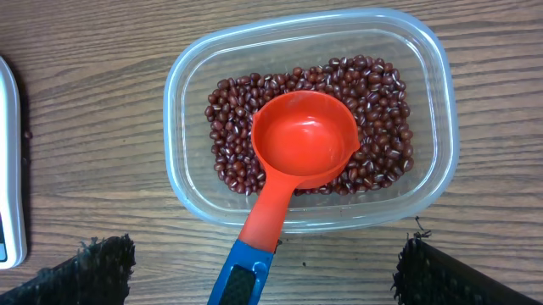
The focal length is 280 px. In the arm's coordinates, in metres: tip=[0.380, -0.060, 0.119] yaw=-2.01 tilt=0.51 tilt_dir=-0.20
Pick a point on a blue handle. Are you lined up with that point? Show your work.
Blue handle: pixel (240, 282)
Spot straight below the gripper: (281, 226)
Gap right in the image: about -0.019 m
Gap up in the image: about -0.025 m
Image right, in the arm's axes = (cos(yaw), sin(yaw)) = (cos(-2.01), sin(-2.01)) = (-0.425, -0.905)
Image up, in the arm's axes = (-sin(yaw), cos(yaw)) = (0.905, -0.425)
Move = gap right * image right + gap up * image up = -0.019 * (-0.425, -0.905) + (-0.025) * (0.905, -0.425) = (-0.015, 0.028) m
Goal = tip + move = (0.380, -0.060) + (-0.015, 0.028) = (0.365, -0.032) m
Length of the move = sqrt((-0.015)^2 + 0.028^2) = 0.032 m
Lined up (within 0.02 m)? 0.032 >= 0.02, so no
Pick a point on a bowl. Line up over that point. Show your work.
Bowl: pixel (265, 47)
Spot straight below the gripper: (281, 226)
Gap right in the image: about -0.012 m
Gap up in the image: about 0.103 m
Image right, in the arm's axes = (cos(yaw), sin(yaw)) = (cos(-2.01), sin(-2.01)) = (-0.425, -0.905)
Image up, in the arm's axes = (-sin(yaw), cos(yaw)) = (0.905, -0.425)
Move = gap right * image right + gap up * image up = -0.012 * (-0.425, -0.905) + 0.103 * (0.905, -0.425) = (0.098, -0.033) m
Goal = tip + move = (0.380, -0.060) + (0.098, -0.033) = (0.478, -0.093) m
Length of the move = sqrt(0.098^2 + (-0.033)^2) = 0.103 m
Lined up before moving (within 0.02 m)? 0.103 >= 0.02, so no
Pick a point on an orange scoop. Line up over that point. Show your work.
Orange scoop: pixel (304, 132)
Spot straight below the gripper: (281, 226)
Gap right in the image: about 0.010 m
Gap up in the image: about 0.053 m
Image right, in the arm's axes = (cos(yaw), sin(yaw)) = (cos(-2.01), sin(-2.01)) = (-0.425, -0.905)
Image up, in the arm's axes = (-sin(yaw), cos(yaw)) = (0.905, -0.425)
Move = gap right * image right + gap up * image up = 0.010 * (-0.425, -0.905) + 0.053 * (0.905, -0.425) = (0.044, -0.032) m
Goal = tip + move = (0.380, -0.060) + (0.044, -0.032) = (0.424, -0.092) m
Length of the move = sqrt(0.044^2 + (-0.032)^2) = 0.054 m
Lined up before moving (within 0.02 m)? 0.054 >= 0.02, so no
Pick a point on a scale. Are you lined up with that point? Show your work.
Scale: pixel (12, 221)
Spot straight below the gripper: (281, 226)
Gap right in the image: about -0.244 m
Gap up in the image: about -0.019 m
Image right, in the arm's axes = (cos(yaw), sin(yaw)) = (cos(-2.01), sin(-2.01)) = (-0.425, -0.905)
Image up, in the arm's axes = (-sin(yaw), cos(yaw)) = (0.905, -0.425)
Move = gap right * image right + gap up * image up = -0.244 * (-0.425, -0.905) + (-0.019) * (0.905, -0.425) = (0.087, 0.229) m
Goal = tip + move = (0.380, -0.060) + (0.087, 0.229) = (0.467, 0.169) m
Length of the move = sqrt(0.087^2 + 0.229^2) = 0.245 m
Lined up (within 0.02 m)? 0.245 >= 0.02, so no
